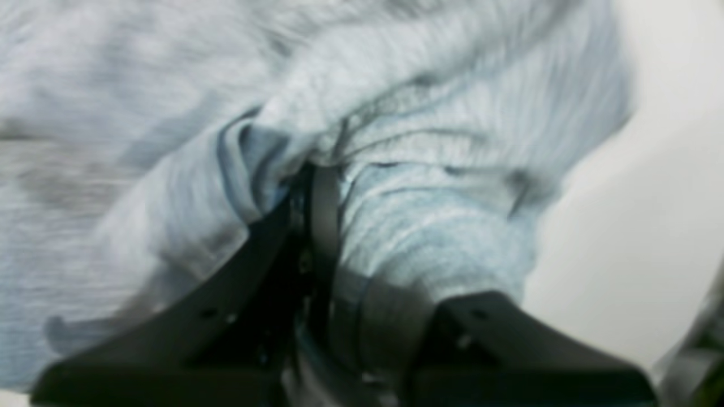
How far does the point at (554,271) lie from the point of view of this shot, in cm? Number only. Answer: 18.4
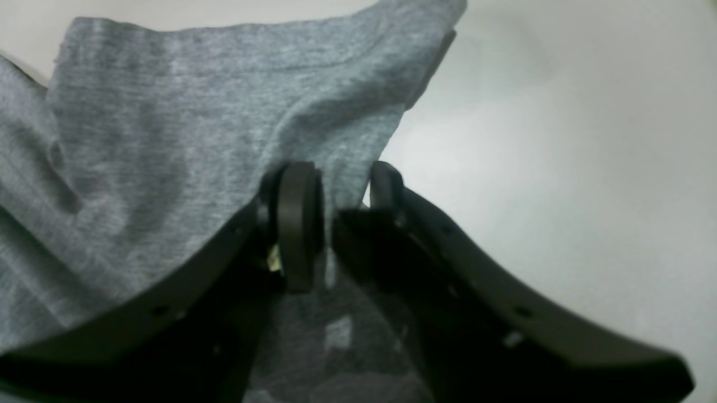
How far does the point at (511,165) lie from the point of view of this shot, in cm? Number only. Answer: 10.6
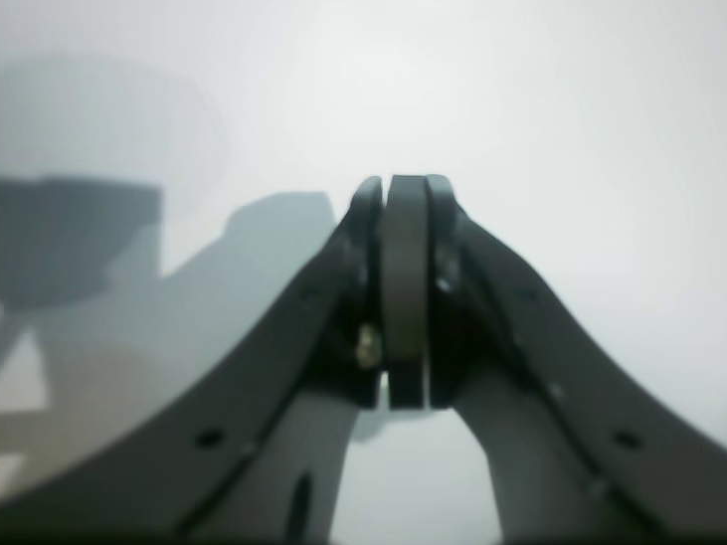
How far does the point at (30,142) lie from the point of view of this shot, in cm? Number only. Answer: 15.4
